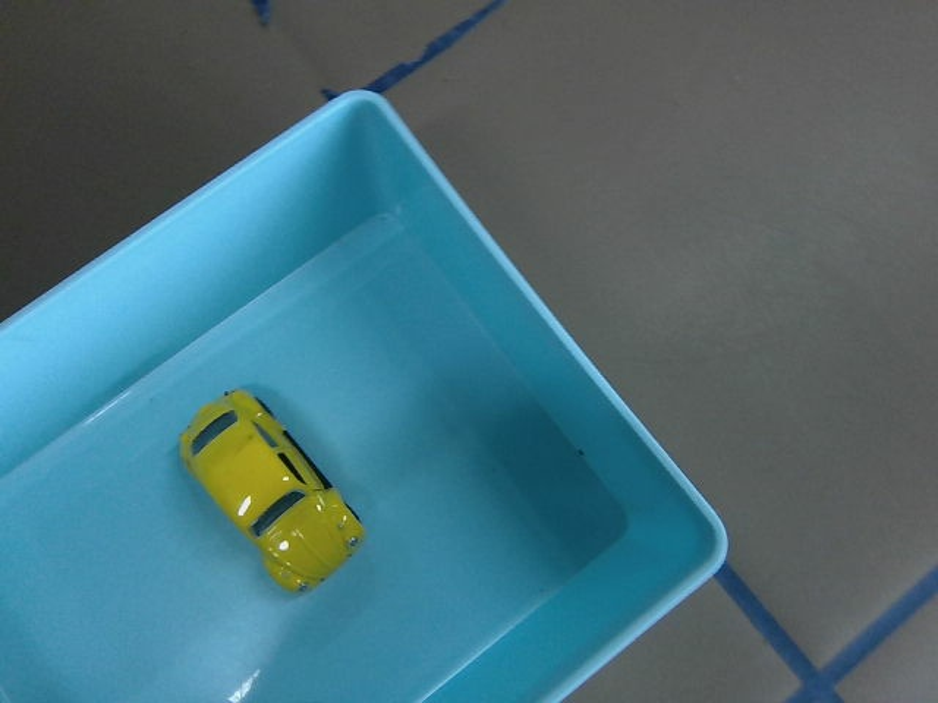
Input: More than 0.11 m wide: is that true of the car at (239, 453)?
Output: no
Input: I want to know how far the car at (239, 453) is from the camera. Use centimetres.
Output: approximately 33.5 cm
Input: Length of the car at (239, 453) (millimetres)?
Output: approximately 109 mm
